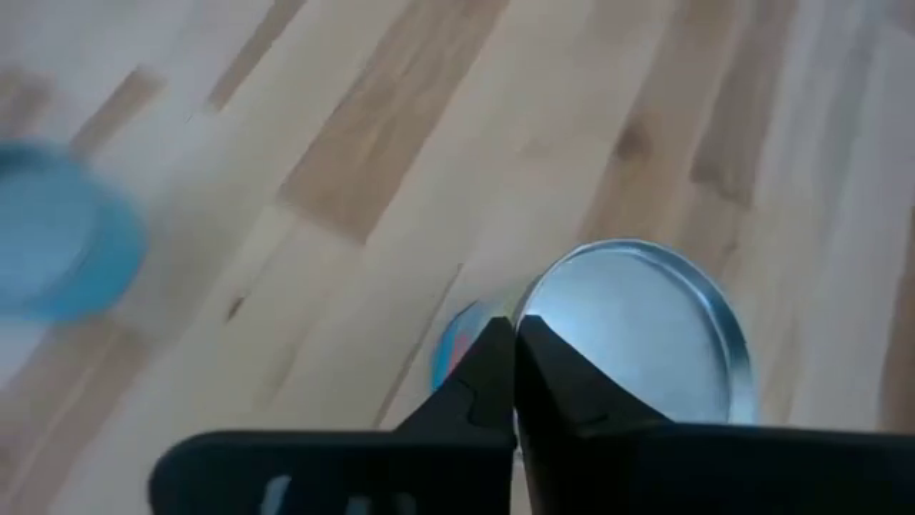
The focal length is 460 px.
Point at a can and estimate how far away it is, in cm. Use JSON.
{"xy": [626, 301], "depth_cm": 13.6}
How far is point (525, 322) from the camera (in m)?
0.10
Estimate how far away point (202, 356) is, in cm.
18.0
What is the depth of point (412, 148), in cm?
21.6
